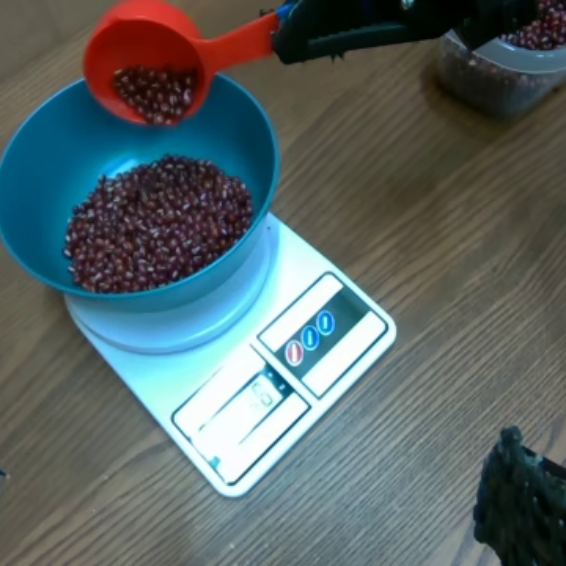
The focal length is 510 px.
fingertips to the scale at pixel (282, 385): 0.224 metres
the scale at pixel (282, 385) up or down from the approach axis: down
